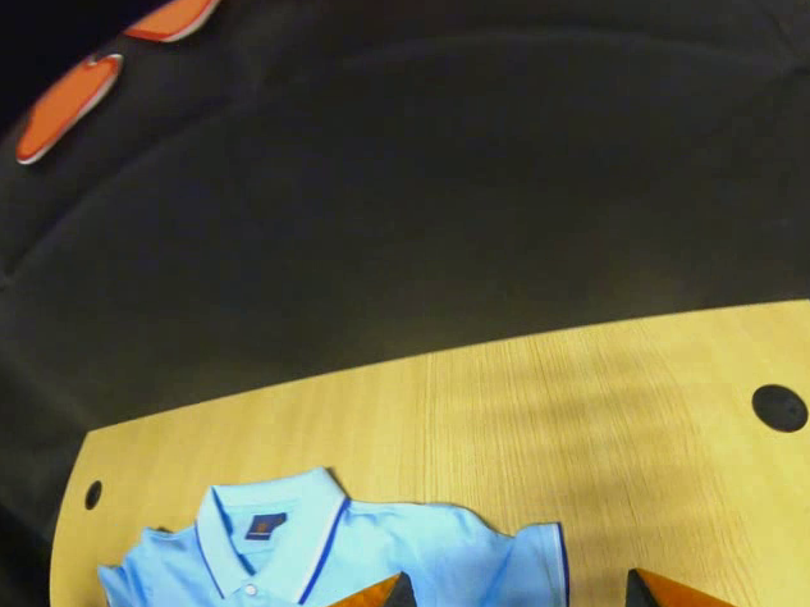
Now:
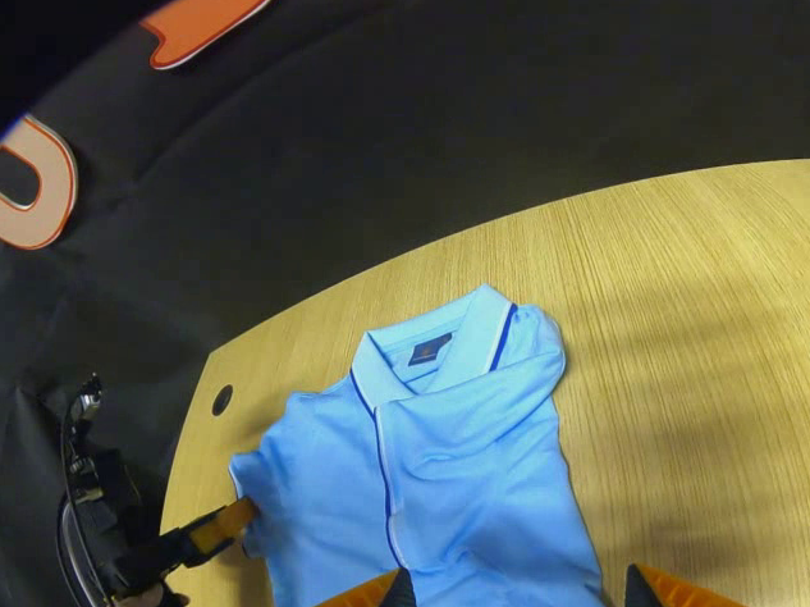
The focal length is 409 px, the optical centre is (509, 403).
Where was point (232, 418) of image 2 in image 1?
[102, 517]
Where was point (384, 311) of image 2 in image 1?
[236, 453]
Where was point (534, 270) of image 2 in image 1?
[375, 448]
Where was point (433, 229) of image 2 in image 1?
[292, 367]
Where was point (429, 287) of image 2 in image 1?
[276, 439]
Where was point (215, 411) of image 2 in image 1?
[87, 504]
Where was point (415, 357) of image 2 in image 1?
[252, 531]
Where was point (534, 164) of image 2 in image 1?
[398, 315]
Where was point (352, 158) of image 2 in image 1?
[209, 289]
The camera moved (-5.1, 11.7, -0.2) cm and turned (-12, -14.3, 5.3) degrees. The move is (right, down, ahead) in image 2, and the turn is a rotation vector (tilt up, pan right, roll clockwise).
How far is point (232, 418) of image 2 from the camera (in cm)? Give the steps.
Match in image 1: (102, 517)
Lens distortion: too large to triangulate
Estimated depth ≈ 46.5 cm
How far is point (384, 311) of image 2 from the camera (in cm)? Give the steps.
Match in image 1: (236, 453)
Lens distortion: too large to triangulate
Estimated depth ≈ 42.6 cm
